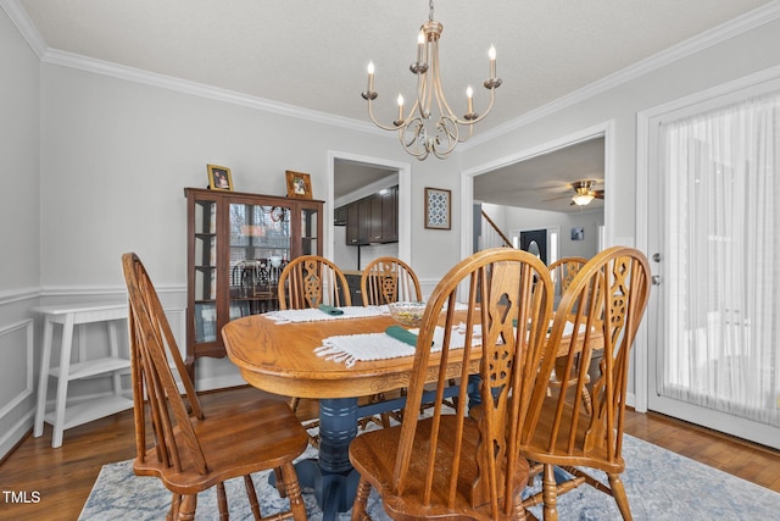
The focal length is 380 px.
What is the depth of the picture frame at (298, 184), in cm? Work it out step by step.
Opposite edges: (298, 171), (298, 198)
True span ≈ 23.0 cm
Span in pixels = 198 − 171 = 27 px
Distance from the camera = focal length × true span ÷ span in pixels = 380 × 23.0 ÷ 27 = 323.7 cm
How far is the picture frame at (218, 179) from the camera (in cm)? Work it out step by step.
Opposite edges: (208, 177), (232, 177)
True span ≈ 18.3 cm
Span in pixels = 232 − 208 = 24 px
Distance from the camera = focal length × true span ÷ span in pixels = 380 × 18.3 ÷ 24 = 289.8 cm
